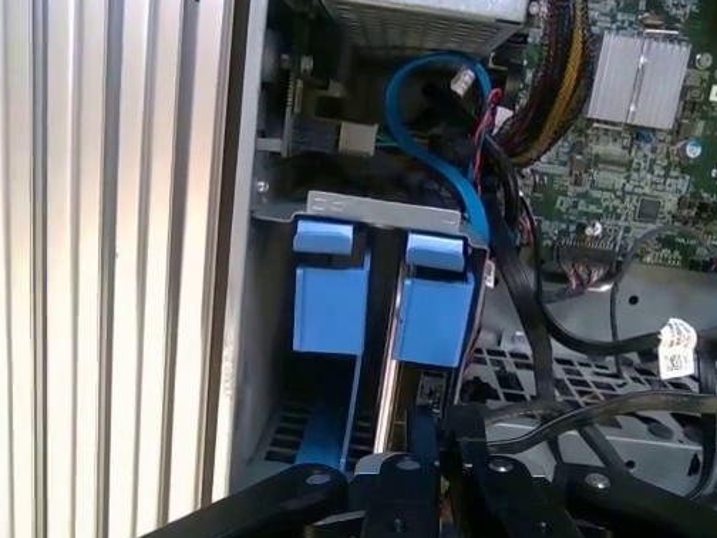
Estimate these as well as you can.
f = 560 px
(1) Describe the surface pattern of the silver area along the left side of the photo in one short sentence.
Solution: It has parallel ridges and grooves running from top to bottom.
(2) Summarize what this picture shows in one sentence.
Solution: A black gripper reaches into a desktop computer, where two blue drive carriers sit beside cables and a green circuit board, with a silver ridged surface to the left.
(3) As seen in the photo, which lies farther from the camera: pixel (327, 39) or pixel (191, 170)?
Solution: pixel (191, 170)
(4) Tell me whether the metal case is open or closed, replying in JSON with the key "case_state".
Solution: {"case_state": "open"}
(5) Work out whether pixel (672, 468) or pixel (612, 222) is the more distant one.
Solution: pixel (612, 222)
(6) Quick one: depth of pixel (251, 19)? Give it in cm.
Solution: 13.8
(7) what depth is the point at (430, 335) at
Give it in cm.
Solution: 16.8
